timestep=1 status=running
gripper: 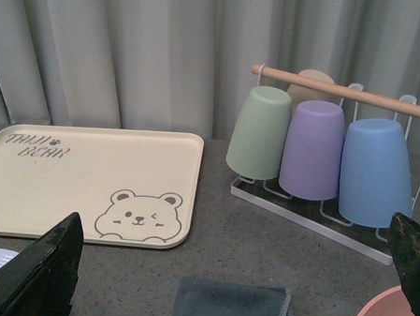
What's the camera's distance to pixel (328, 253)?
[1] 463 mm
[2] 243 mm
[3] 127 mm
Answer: [1] 463 mm
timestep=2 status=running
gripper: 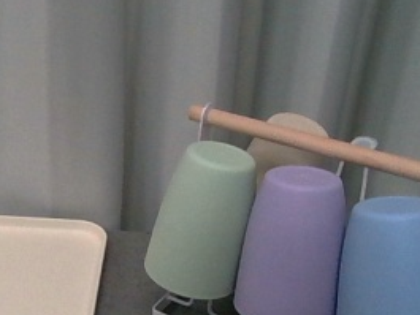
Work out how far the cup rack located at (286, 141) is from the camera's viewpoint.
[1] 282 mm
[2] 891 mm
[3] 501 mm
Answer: [3] 501 mm
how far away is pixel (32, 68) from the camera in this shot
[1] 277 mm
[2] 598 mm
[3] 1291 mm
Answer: [2] 598 mm
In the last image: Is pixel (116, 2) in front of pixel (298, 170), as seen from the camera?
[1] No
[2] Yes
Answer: [1] No
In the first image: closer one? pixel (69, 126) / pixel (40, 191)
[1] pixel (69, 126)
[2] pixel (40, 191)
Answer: [2] pixel (40, 191)
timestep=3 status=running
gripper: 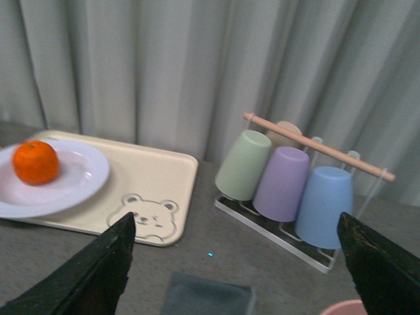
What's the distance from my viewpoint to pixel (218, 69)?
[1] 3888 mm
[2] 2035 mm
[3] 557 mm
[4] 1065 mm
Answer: [3] 557 mm
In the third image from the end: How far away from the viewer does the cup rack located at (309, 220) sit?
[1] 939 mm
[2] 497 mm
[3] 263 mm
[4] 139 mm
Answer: [2] 497 mm
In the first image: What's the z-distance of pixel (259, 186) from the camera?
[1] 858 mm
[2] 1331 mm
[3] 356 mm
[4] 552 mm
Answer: [4] 552 mm
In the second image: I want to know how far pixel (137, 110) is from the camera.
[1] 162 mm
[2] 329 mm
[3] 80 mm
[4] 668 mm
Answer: [4] 668 mm
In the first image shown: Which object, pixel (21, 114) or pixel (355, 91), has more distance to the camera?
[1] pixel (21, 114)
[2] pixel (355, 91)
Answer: [1] pixel (21, 114)
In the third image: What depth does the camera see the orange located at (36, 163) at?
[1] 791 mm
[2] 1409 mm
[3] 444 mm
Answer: [3] 444 mm
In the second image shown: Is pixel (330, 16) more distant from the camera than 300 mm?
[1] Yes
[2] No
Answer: [1] Yes
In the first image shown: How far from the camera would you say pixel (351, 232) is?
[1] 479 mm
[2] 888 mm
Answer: [1] 479 mm
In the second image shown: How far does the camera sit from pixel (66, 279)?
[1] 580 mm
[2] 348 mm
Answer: [1] 580 mm
